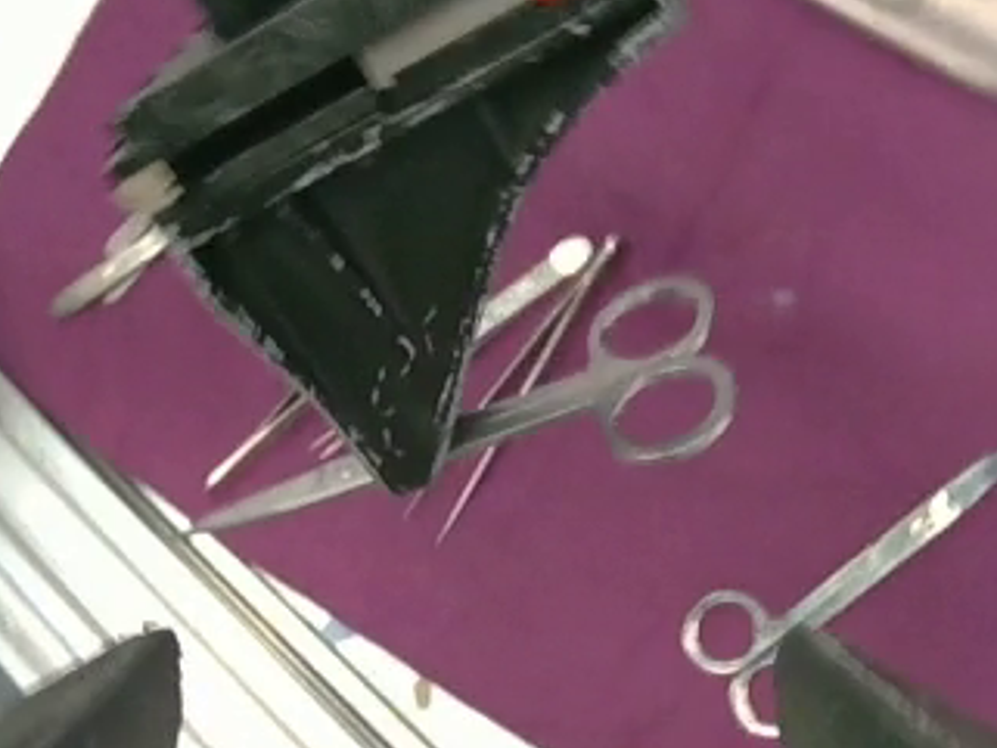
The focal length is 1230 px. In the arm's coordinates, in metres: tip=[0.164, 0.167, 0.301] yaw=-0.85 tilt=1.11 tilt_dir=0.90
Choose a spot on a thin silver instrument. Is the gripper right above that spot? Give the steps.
Thin silver instrument: pixel (930, 522)
Where the gripper would land: (764, 716)
Error right in the image ≈ 0.058 m
Error up in the image ≈ 0.063 m
Image right, in the arm's axes = (cos(yaw), sin(yaw)) = (cos(-0.85), sin(-0.85)) = (0.660, -0.751)
Image up, in the arm's axes = (-sin(yaw), cos(yaw)) = (0.751, 0.660)
Move = error right × image right + error up × image up = 0.058 × (0.660, -0.751) + 0.063 × (0.751, 0.660) = (0.086, -0.002) m
Target = tip + move = (0.164, 0.167) + (0.086, -0.002) = (0.250, 0.165) m
Distance to move = √(0.086² + (-0.002)²) = 0.086 m
Lined up (within 0.02 m)? 0.086 ≥ 0.02, so no
